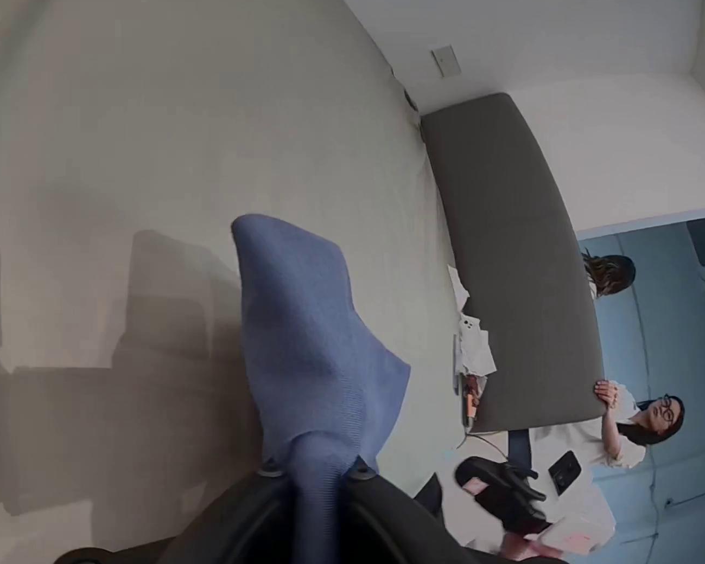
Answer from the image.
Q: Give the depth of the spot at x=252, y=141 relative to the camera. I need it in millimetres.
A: 243 millimetres.
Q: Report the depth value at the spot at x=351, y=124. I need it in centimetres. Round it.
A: 50 centimetres.
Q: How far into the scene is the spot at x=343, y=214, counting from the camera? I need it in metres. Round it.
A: 0.37 metres.
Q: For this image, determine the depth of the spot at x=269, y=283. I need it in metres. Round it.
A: 0.13 metres.
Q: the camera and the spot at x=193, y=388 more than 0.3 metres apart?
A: Nope.
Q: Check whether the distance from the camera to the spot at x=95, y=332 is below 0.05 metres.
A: Nope.
